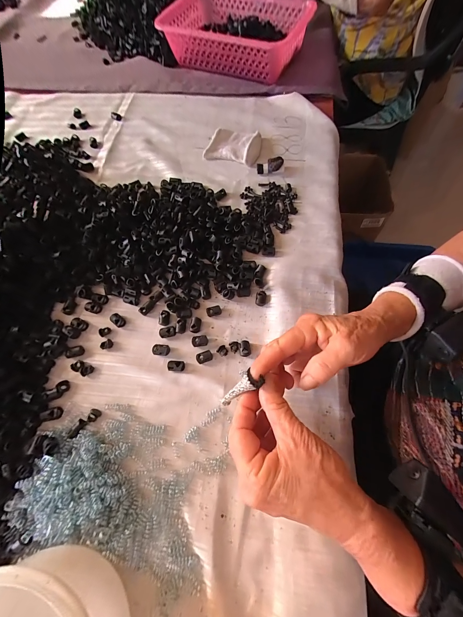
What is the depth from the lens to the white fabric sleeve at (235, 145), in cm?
45.0
